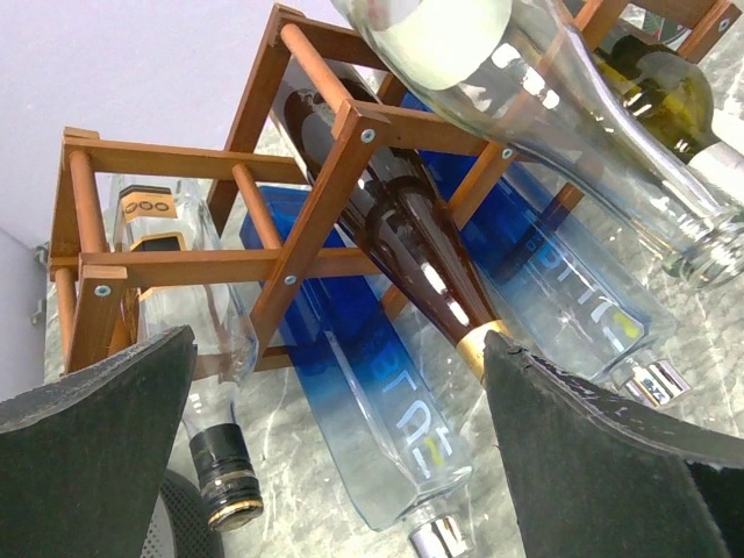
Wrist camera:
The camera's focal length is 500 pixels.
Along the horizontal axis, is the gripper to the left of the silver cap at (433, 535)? yes
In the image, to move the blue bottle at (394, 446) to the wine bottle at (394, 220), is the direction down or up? up
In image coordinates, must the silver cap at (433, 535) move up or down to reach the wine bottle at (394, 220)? up
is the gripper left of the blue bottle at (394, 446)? yes
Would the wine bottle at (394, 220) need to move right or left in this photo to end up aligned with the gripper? left
